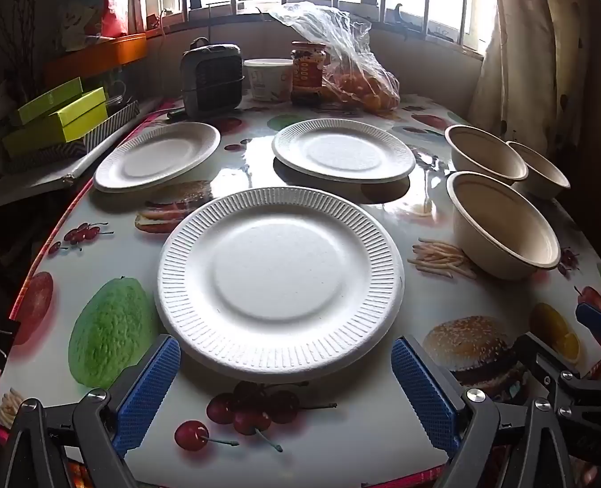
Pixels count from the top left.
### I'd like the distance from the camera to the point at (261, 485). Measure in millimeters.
Roughly 94 mm.

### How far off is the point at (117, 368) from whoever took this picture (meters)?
The point at (117, 368) sits about 0.130 m away.

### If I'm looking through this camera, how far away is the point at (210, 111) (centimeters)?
The depth is 42.9 cm.

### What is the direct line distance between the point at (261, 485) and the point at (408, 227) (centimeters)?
Just about 22.5 cm.

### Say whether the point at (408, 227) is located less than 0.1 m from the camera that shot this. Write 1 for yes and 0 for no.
0

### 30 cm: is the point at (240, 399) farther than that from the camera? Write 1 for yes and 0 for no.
0

